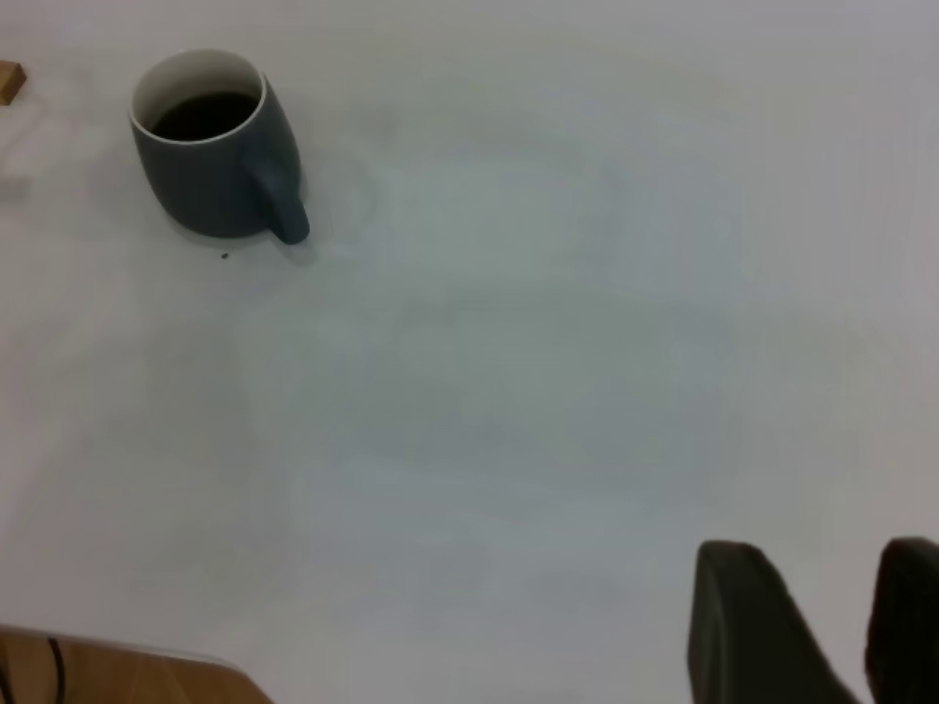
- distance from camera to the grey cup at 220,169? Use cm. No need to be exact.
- The grey cup at 220,169 is at a depth of 54 cm.
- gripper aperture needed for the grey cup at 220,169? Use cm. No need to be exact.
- The grey cup at 220,169 is roughly 9 cm across.
